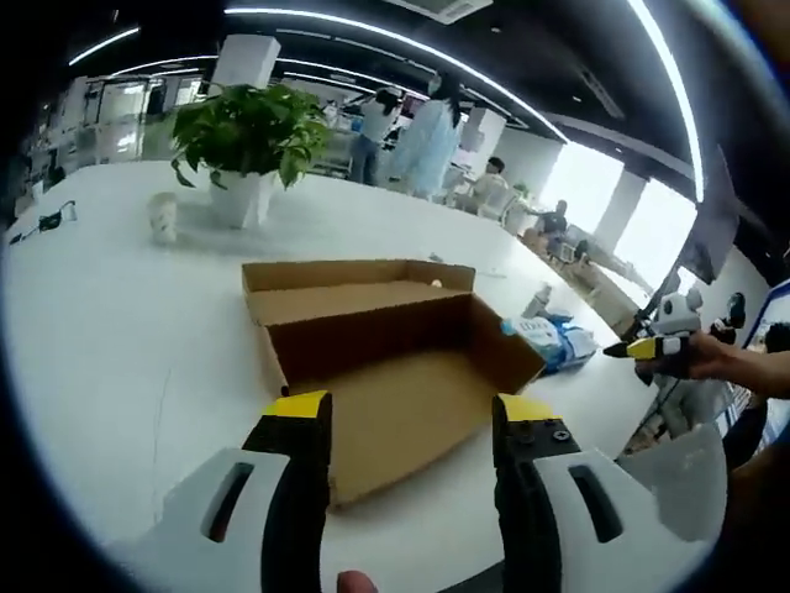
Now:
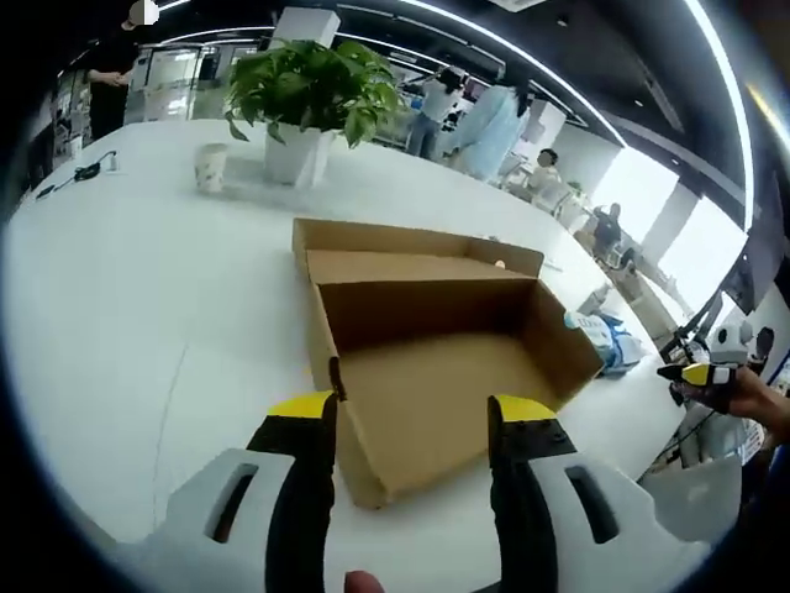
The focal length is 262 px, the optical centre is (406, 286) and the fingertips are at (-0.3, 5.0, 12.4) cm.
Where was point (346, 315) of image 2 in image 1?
[293, 353]
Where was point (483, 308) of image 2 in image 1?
[424, 328]
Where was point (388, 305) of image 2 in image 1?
[330, 338]
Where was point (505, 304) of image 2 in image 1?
[445, 321]
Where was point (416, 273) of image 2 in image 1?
[357, 304]
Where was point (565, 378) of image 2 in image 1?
[511, 382]
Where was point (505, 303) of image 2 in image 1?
[445, 320]
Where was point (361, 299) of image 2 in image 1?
[306, 336]
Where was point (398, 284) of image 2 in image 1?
[336, 318]
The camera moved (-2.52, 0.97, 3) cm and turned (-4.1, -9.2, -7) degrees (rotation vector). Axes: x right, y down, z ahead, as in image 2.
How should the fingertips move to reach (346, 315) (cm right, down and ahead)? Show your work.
In image 1: (293, 353)
Lens distortion: too large to triangulate
Estimated depth ≈ 22.6 cm
Right of the camera = (x - centre x) × depth / focal length = (346 - 406) × 22.6 / 262 = -5.2 cm
Down from the camera = (y - centre y) × depth / focal length = (315 - 286) × 22.6 / 262 = 2.5 cm
From the fingertips = (right, down, depth) - fingertips = (-5.2, 2.5, 22.6) - (-0.3, 5.0, 12.4) = (-4.9, -2.5, 10.2) cm
Would closing now pinch that exact spot? no
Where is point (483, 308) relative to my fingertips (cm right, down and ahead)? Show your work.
In image 1: (424, 328)
Lens distortion: too large to triangulate
Estimated depth ≈ 31.4 cm
Right of the camera ≈ 9.6 cm
Down from the camera ≈ 2.6 cm
From the fingertips = (right, down, depth) - fingertips = (9.6, 2.6, 31.4) - (-0.3, 5.0, 12.4) = (9.9, -2.4, 19.0) cm
Would closing now pinch that exact spot? no
